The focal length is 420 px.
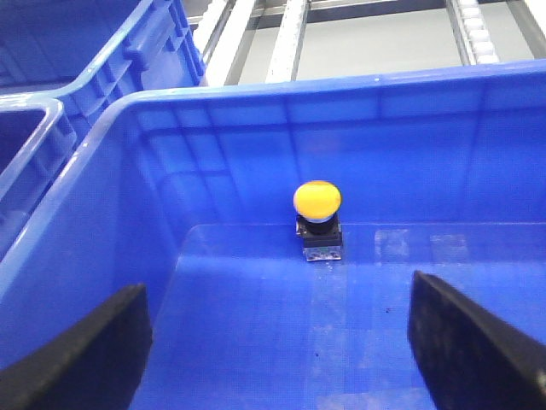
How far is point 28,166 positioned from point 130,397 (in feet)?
0.823

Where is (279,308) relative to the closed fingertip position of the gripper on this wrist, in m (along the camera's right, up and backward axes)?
(0.002, -0.063, -0.237)

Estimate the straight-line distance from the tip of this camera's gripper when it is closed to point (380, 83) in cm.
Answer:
20.8

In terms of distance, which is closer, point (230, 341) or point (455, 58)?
point (230, 341)

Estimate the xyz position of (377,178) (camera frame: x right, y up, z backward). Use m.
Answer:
(0.084, 0.014, -0.347)

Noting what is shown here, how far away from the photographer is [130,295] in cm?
10.3

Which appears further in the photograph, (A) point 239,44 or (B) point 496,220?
(A) point 239,44

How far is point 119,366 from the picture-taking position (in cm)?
9.7

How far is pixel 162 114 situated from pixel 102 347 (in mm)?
264

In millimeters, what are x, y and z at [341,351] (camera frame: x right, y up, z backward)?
(50, -119, -321)

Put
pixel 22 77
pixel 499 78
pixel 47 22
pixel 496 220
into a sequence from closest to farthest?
pixel 499 78, pixel 496 220, pixel 47 22, pixel 22 77

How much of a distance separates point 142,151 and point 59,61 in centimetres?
46.0

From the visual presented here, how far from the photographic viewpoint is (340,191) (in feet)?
1.196

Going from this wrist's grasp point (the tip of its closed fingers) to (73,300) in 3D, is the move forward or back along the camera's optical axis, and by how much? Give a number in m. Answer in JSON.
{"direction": "forward", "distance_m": 0.150}

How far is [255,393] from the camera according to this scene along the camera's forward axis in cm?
31.1

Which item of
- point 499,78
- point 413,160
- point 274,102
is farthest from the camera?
point 413,160

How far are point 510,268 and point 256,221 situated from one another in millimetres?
223

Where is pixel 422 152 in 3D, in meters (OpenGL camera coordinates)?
(0.111, 0.033, -0.320)

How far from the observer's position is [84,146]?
291mm

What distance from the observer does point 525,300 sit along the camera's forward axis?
32.1 cm

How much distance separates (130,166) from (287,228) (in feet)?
0.514

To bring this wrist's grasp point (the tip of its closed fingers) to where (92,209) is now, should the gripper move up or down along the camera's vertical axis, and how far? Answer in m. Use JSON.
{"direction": "up", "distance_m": 0.023}

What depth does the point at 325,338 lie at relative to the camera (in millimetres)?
330

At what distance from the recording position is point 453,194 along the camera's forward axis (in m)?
0.348

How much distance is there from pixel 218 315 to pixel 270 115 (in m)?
0.175

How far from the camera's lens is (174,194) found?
0.389 meters

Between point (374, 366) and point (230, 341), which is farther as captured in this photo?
point (230, 341)
